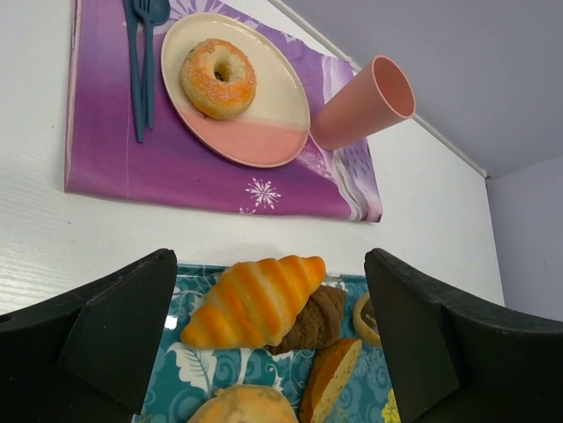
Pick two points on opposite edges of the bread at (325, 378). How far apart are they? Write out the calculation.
Actual size ≈ 4.0 cm
Endpoints: (310, 373), (344, 386)
Apparent size = √((344 - 310)² + (386 - 373)²) = 36 px
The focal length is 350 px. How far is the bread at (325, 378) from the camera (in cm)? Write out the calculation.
Distance from the camera = focal length × actual size / apparent size = 350 × 4.0 / 36 = 38.9 cm
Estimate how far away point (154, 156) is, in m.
0.333
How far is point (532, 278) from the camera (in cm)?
77.0
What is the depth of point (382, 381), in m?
0.441
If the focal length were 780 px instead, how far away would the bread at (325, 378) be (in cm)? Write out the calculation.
Distance from the camera = focal length × actual size / apparent size = 780 × 4.0 / 36 = 86.7 cm
